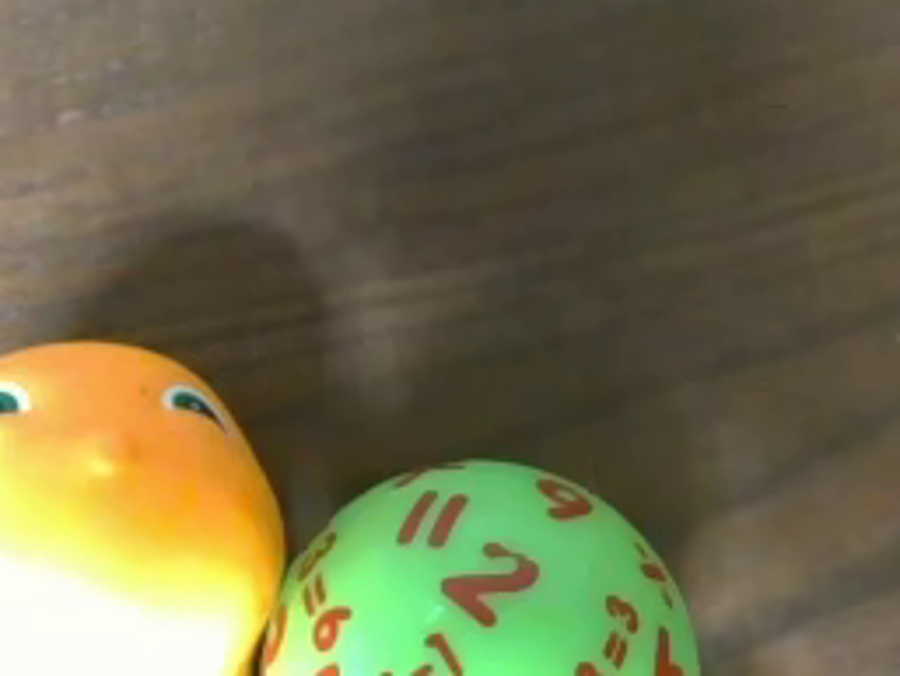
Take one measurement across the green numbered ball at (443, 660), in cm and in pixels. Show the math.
True size: about 6.1 cm
Edge pixels: (264, 660), (695, 660)
Size in pixels = 695 - 264 = 431 px
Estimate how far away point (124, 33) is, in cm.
23.7
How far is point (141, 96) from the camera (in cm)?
23.4
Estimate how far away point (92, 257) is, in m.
0.226
